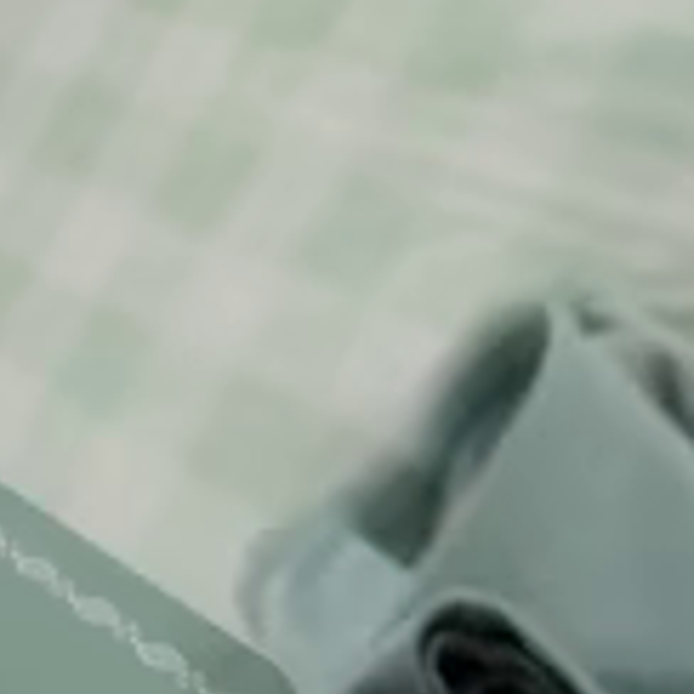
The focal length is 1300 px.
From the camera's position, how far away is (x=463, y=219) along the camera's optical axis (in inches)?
16.87

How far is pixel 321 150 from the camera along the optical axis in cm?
47.3

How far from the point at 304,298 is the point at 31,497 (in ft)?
0.420

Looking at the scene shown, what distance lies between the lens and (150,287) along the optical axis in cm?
48.9

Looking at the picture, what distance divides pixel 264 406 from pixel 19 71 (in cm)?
23.2

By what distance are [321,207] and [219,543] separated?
123mm

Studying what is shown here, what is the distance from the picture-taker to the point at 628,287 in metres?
0.387

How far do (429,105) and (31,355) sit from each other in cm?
18.0

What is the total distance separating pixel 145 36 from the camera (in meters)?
0.549

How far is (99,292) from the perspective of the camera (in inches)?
19.78

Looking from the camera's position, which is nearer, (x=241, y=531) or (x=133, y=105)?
(x=241, y=531)

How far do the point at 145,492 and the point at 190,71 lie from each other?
17.5 cm

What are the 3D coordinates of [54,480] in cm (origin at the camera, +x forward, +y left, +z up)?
(47.5, 10.8, -4.9)

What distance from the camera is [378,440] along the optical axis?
16.09 inches

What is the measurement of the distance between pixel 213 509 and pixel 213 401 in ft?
0.132

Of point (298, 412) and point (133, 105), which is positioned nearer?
point (298, 412)

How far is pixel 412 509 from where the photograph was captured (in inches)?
15.41

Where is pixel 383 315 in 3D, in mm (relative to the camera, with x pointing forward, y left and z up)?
(428, -12, 10)

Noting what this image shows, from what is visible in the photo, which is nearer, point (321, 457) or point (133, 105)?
point (321, 457)

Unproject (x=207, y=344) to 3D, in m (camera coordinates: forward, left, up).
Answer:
(0.463, 0.049, 0.001)

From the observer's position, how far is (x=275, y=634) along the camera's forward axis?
0.391 meters
